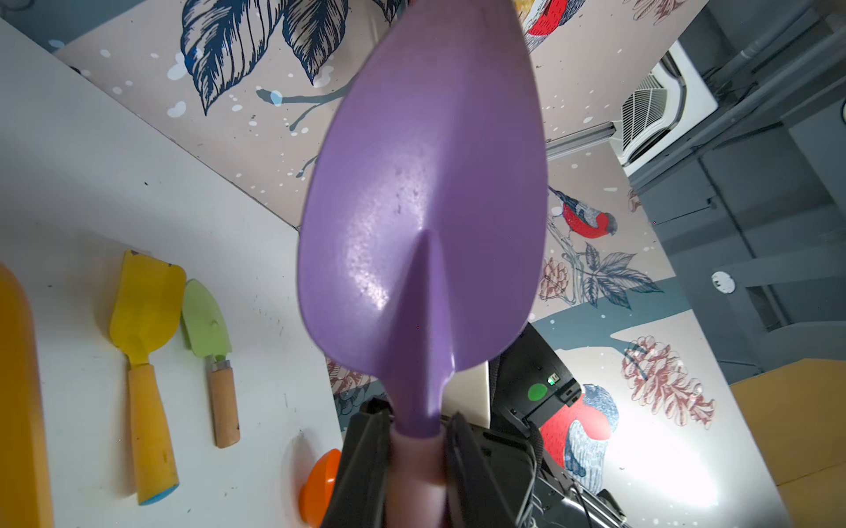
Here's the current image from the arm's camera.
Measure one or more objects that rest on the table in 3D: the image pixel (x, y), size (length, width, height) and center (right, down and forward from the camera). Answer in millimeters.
1. yellow garden trowel: [146, 315]; [197, 51, 31]; [-247, 88, 270] mm

